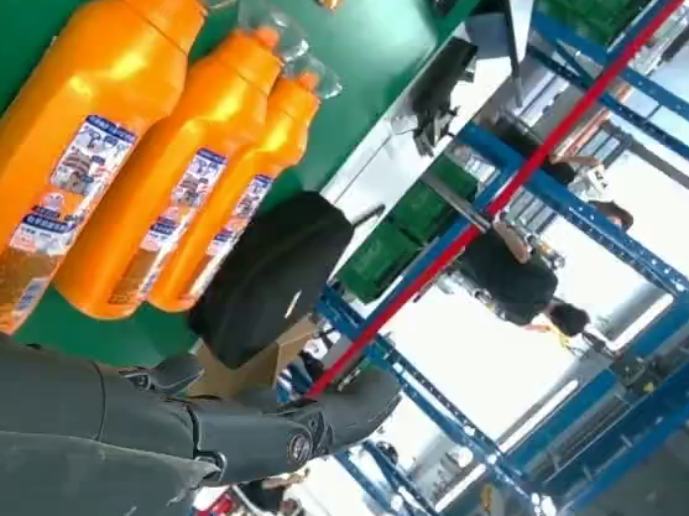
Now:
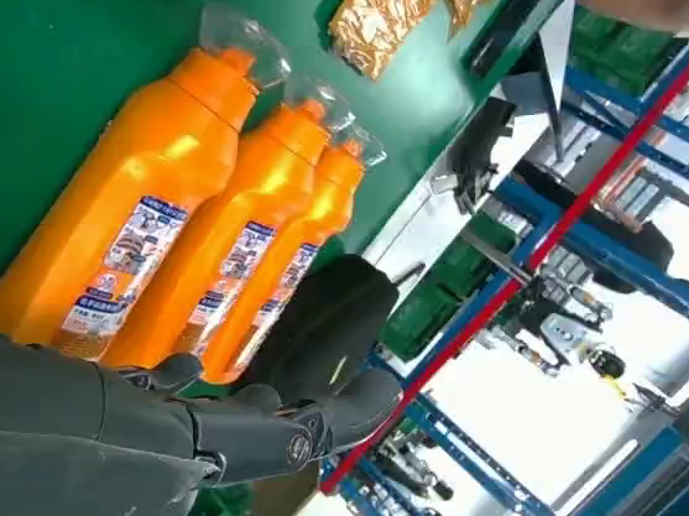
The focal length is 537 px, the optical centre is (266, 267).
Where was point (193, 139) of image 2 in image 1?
[140, 58]
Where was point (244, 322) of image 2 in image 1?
[197, 251]
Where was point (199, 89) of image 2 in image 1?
[146, 7]
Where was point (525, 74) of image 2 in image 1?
[488, 15]
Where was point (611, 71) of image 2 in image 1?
[582, 19]
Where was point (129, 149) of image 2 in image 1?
[74, 65]
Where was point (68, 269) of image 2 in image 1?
[14, 185]
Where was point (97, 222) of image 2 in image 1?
[42, 139]
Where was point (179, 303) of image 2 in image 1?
[130, 228]
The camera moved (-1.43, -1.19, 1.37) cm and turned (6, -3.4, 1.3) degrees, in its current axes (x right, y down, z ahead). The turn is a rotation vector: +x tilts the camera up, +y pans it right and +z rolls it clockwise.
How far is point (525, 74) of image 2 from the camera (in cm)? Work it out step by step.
Same point in image 1: (488, 15)
Lens distortion: small
Without the rotation = (488, 15) rotated by (-6, 3.4, -1.3) degrees = (511, 70)
Shift in x = 511 − 525 = -14 px
Pixels from centre = 511 − 266 = 245 px
Depth = (focal length × move right − pixels from centre × move ahead) / shift = (537 × (-1.43) − 245 × 1.37) / (-14) = (-767.91 − 335.65) / (-14) = -1103.56 / (-14) = 78.8 cm
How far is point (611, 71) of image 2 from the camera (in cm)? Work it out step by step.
Same point in image 1: (582, 19)
Lens distortion: small
Without the rotation = (582, 19) rotated by (-6, 3.4, -1.3) degrees = (606, 69)
Shift in x = 606 − 611 = -5 px, too small to triangulate
Depth by eye ≈ 241.0 cm
